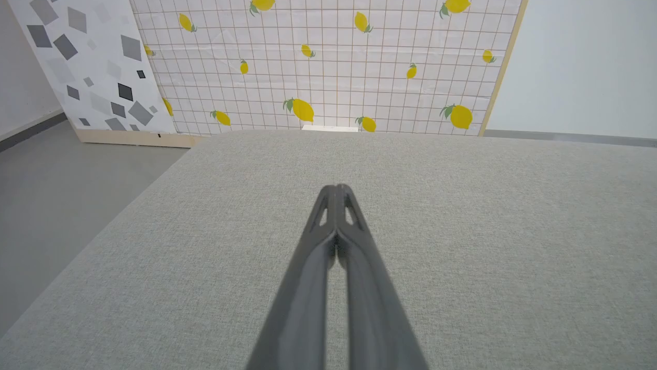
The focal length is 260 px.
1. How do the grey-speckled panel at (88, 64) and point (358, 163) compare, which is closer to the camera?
point (358, 163)
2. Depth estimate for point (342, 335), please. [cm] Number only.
19.5
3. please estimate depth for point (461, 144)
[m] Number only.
0.425
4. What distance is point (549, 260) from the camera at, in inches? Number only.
9.3
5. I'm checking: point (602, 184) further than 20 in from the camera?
No
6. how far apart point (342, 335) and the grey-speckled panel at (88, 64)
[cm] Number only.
136.1
